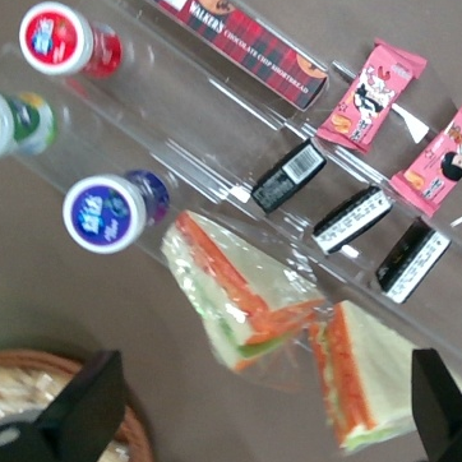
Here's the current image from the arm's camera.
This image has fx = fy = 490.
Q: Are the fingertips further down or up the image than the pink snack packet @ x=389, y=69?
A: down
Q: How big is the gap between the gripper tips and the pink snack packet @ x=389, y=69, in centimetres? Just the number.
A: 39.2
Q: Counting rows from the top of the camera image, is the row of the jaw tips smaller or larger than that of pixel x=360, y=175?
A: larger
